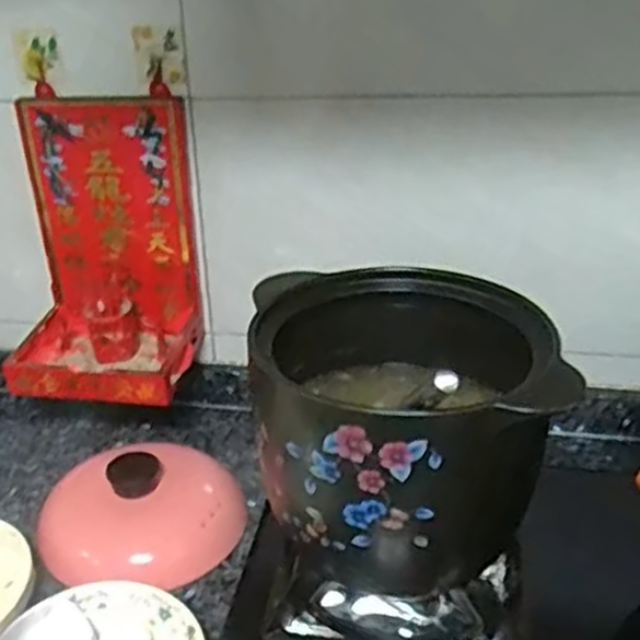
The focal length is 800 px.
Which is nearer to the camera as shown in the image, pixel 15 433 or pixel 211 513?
pixel 211 513

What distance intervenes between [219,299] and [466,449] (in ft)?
1.826

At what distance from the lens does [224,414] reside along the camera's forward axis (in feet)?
3.671

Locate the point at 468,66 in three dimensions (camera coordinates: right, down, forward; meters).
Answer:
(0.353, -0.605, 2.006)

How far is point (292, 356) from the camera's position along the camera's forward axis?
0.803m

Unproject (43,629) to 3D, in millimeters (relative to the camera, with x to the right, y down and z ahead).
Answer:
(-247, 277, 683)

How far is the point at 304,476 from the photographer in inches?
25.67

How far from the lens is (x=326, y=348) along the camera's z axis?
2.687ft

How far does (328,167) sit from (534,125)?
24.7cm

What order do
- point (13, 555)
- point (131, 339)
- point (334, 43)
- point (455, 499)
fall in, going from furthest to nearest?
point (334, 43) → point (131, 339) → point (13, 555) → point (455, 499)

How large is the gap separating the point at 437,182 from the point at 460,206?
0.040m

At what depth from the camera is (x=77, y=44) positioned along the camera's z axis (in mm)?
949

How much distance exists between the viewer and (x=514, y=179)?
953mm

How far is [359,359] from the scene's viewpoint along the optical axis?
85.5 centimetres

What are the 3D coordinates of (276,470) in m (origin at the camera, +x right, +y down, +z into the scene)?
(-0.038, 0.131, 0.686)

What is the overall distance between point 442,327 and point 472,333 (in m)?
0.033

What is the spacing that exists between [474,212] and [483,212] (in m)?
0.011

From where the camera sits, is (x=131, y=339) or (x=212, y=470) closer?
(x=212, y=470)

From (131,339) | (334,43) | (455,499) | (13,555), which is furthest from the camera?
(334,43)

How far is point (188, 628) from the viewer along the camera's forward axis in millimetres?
725

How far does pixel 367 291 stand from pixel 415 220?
0.976 feet

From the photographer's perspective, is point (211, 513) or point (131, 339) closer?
point (211, 513)

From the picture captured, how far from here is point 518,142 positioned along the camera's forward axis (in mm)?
934
